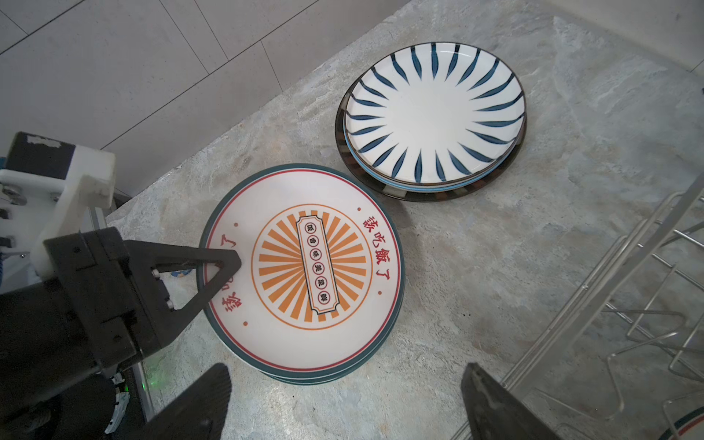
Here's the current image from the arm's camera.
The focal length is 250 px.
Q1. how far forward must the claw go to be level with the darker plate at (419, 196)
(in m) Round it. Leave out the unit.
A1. 0.20

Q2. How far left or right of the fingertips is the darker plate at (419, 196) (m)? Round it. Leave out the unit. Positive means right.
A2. 0.09

